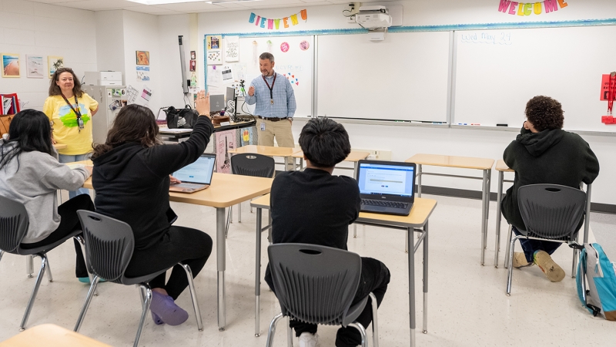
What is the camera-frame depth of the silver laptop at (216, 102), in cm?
652.3
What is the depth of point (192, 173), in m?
3.068
